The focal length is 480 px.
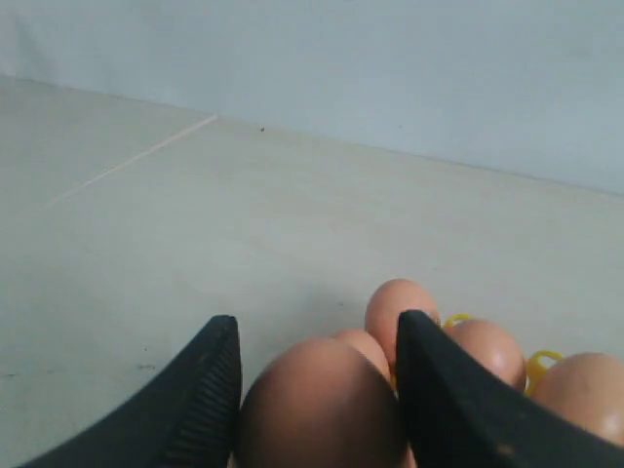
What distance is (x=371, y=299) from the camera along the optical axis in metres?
0.28

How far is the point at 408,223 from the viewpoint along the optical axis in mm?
438

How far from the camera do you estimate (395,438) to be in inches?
2.64

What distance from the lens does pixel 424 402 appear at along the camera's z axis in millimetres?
89

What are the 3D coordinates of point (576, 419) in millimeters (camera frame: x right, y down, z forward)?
(108, 83, 197)

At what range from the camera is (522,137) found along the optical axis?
44.8 cm

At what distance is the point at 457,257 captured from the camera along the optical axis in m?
0.39

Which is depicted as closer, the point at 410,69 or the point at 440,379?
the point at 440,379

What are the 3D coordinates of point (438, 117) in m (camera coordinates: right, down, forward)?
(0.131, -0.100, 0.495)

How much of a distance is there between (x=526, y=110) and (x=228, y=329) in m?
0.41

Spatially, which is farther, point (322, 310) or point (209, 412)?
point (322, 310)

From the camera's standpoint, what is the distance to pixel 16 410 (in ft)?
1.13

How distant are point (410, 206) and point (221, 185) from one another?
0.761 ft

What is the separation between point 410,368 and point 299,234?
361 millimetres

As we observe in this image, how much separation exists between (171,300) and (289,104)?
326 millimetres

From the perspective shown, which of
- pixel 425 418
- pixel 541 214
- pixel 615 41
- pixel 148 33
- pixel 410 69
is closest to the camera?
pixel 425 418

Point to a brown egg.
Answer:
[318,415]

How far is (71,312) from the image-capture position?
0.42 m
